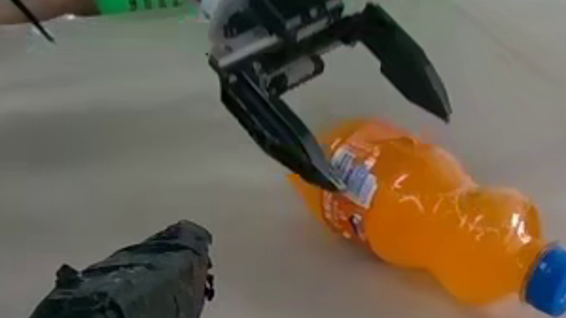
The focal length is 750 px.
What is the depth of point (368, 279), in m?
0.352
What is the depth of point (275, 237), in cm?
37.8
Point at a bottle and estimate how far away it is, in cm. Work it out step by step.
Location: (409, 203)
Endpoints: (417, 268), (468, 177)
Size in the image = √((468 − 417)² + (268 − 177)²) = 104 px
Physical size ≈ 4.6 cm
Depth = focal length × physical size ÷ size in the image = 750 × 4.6 ÷ 104 = 33.2 cm
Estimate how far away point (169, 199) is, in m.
0.406
